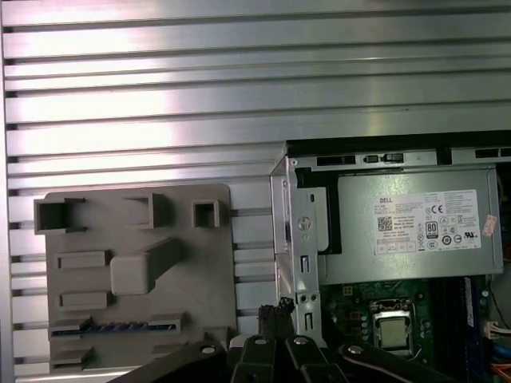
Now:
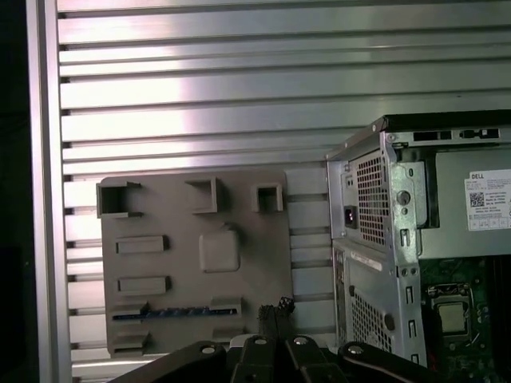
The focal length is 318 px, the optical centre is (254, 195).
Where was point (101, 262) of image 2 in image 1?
[45, 277]
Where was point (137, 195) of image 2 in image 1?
[83, 209]
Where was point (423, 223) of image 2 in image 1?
[325, 249]
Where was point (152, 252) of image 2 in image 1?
[93, 267]
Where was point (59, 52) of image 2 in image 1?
[4, 66]
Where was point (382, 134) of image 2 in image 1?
[286, 159]
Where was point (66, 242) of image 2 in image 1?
[11, 257]
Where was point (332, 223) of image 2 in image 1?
[275, 238]
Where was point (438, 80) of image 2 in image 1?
[385, 94]
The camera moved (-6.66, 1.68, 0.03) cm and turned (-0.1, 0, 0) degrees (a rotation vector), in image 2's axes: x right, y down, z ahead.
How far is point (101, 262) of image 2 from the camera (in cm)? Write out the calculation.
Same point in image 1: (45, 277)
Lens distortion: small
Without the rotation = (45, 277) rotated by (0.1, 0, 0) degrees = (45, 276)
Shift in x = 45 - 101 = -56 px
Pixels from centre = 45 - 254 = -209 px
Depth = (focal length × move right - pixels from centre × move ahead) / shift = (318 × (-6.66) - (-209) × 0.03) / (-56) = (-2117.88 - (-6.27)) / (-56) = -2111.61 / (-56) = 37.7 cm
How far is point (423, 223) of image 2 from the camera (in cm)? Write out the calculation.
Same point in image 1: (325, 249)
Lens distortion: small
Without the rotation = (325, 249) rotated by (0.1, 0, 0) degrees = (325, 248)
Shift in x = 325 - 423 = -98 px
Pixels from centre = 325 - 254 = 71 px
Depth = (focal length × move right - pixels from centre × move ahead) / shift = (318 × (-6.66) - 71 × 0.03) / (-98) = (-2117.88 - 2.13) / (-98) = -2120.01 / (-98) = 21.6 cm
